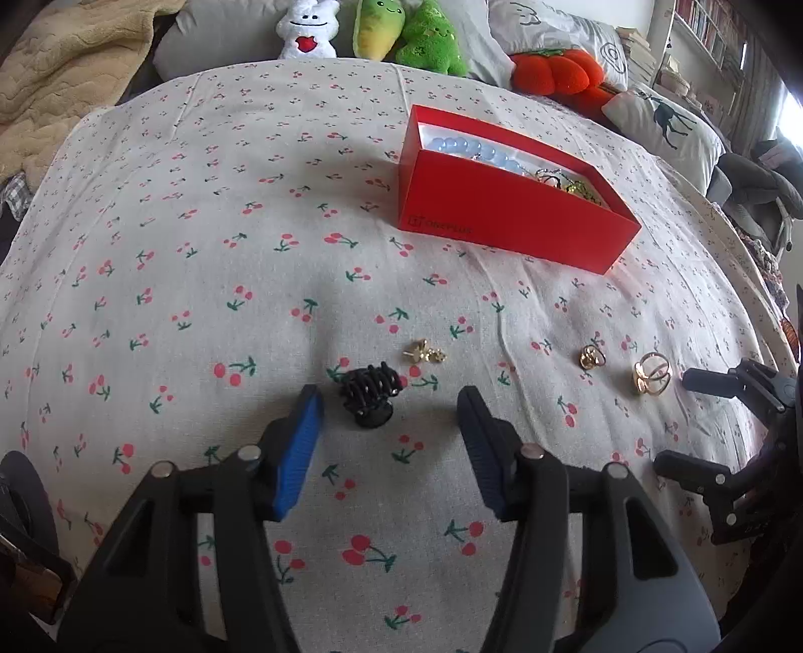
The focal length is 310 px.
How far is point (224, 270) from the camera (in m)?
0.14
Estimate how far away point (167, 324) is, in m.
0.12
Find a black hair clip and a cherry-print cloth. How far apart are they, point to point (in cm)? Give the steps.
Black hair clip: pixel (366, 389), depth ≈ 11.1 cm
Cherry-print cloth: pixel (210, 254), depth ≈ 14.6 cm
Difference in the image plane ≈ 10.7 cm
Depth difference = 14.6 - 11.1 = 3.5 cm
Straight-line distance = sqrt(difference in the image plane^2 + depth difference^2) = sqrt(10.7^2 + 3.5^2) = 11.3 cm
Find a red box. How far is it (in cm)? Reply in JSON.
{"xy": [450, 196], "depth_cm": 16.6}
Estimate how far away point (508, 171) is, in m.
0.15
